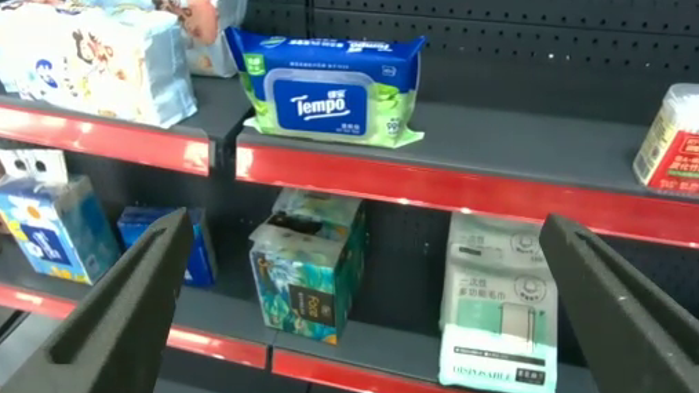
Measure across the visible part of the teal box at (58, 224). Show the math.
Real span ≈ 15.5 cm
Endpoints: (21, 246), (97, 202)
Span in the image = √((97 − 21)² + (246 − 202)²) = 88 px
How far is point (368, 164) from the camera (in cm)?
46.0
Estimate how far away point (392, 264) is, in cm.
88.6
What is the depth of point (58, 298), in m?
0.79
